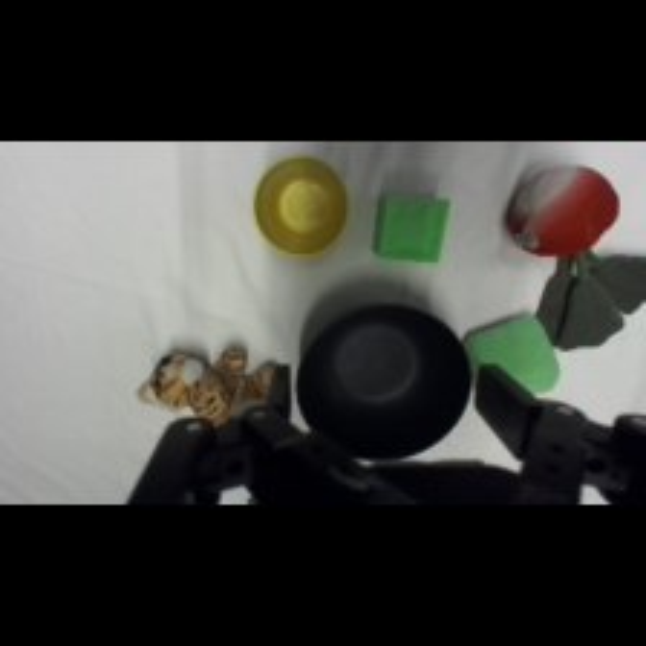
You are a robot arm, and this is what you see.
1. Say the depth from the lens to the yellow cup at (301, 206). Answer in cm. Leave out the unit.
35.7
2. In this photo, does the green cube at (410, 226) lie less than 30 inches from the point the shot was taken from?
yes
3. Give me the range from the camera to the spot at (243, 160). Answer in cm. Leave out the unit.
34.5
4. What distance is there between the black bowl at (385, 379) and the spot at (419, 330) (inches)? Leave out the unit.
3.1
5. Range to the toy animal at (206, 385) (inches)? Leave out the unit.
14.9
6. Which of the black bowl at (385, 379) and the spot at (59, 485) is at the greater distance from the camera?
spot at (59, 485)
